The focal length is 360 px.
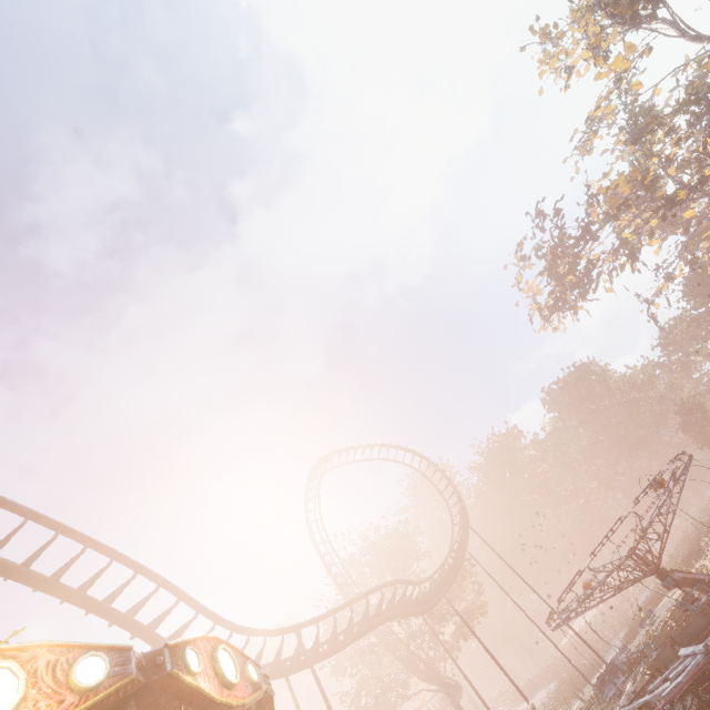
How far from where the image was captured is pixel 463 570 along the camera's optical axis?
3138 centimetres

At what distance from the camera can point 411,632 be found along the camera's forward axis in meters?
28.9

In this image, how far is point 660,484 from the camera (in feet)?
45.8

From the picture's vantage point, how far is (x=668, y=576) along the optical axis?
14.6m

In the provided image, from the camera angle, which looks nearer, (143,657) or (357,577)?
(143,657)

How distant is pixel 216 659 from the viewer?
354 cm

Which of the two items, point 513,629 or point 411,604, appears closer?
point 411,604

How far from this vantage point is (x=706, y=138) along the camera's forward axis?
3175 centimetres

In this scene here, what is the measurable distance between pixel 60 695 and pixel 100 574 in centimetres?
1164

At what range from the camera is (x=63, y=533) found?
1090cm

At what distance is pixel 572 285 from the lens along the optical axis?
3666 centimetres

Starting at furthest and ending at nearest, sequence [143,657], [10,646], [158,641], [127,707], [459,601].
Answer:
[459,601] > [158,641] > [143,657] > [127,707] > [10,646]

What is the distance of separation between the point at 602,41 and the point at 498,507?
75181mm

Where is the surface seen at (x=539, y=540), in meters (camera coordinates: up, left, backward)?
(-32.11, -31.92, -61.34)

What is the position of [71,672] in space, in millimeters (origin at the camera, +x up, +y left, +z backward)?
(-2273, 2027, -2539)

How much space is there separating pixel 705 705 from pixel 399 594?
82.6ft

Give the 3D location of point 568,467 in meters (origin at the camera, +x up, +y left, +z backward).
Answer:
(-23.51, -44.59, -74.12)

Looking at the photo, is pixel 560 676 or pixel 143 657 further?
pixel 560 676

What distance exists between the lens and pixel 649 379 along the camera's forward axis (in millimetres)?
60750

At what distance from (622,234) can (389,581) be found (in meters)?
45.0

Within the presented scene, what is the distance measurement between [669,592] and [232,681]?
1504 inches

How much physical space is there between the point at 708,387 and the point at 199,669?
8435cm

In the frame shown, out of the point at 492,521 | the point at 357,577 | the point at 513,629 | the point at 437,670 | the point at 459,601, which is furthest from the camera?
the point at 492,521
